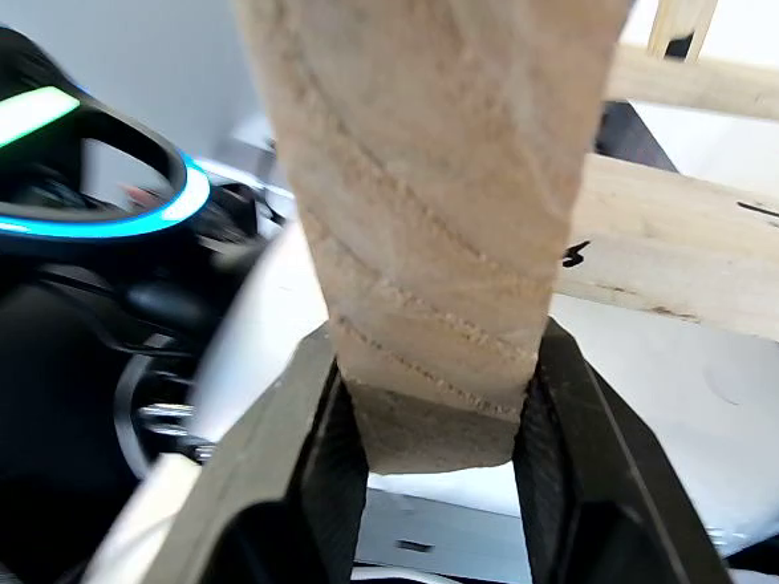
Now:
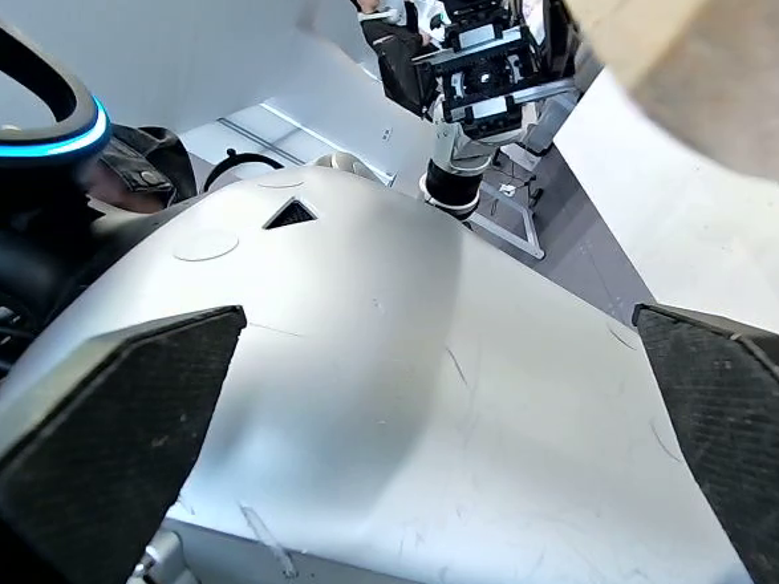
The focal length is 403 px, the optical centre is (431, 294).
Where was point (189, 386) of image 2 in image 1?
on the gripper
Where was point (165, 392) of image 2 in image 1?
on the gripper
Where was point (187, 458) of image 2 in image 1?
on the gripper
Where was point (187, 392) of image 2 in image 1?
on the gripper
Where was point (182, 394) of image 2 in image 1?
on the gripper
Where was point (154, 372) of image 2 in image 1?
on the gripper
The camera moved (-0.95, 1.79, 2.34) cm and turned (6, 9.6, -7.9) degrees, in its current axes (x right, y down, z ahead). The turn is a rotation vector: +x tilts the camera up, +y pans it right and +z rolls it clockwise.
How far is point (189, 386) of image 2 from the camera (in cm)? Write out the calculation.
In image 1: it moves with the camera, so can't triangulate
Depth ≈ 7.8 cm
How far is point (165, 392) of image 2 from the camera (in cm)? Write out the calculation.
In image 1: it moves with the camera, so can't triangulate
Depth ≈ 7.1 cm
